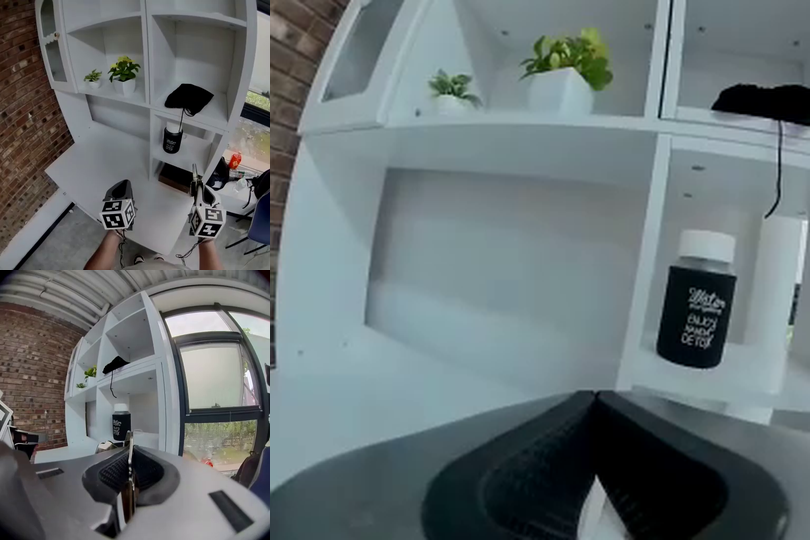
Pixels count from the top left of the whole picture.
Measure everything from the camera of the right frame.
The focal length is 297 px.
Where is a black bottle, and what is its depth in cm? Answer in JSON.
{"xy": [696, 300], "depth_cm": 30.8}
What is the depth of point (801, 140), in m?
0.251
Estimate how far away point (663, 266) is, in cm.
55.4
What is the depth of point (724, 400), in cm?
25.3
